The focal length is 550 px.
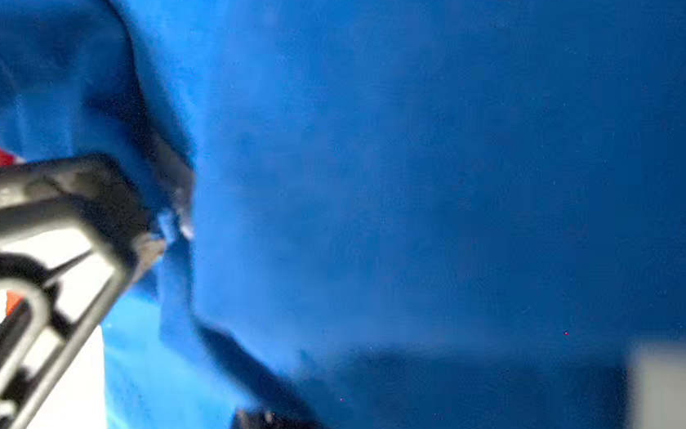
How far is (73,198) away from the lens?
7.5 centimetres

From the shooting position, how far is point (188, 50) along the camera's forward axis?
0.07 metres

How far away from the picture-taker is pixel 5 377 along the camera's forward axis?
0.281 feet

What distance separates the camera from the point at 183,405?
0.13m

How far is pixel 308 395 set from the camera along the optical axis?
0.09 m

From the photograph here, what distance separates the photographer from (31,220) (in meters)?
0.07

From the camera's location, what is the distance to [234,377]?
0.296 feet

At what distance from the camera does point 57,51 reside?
85 mm
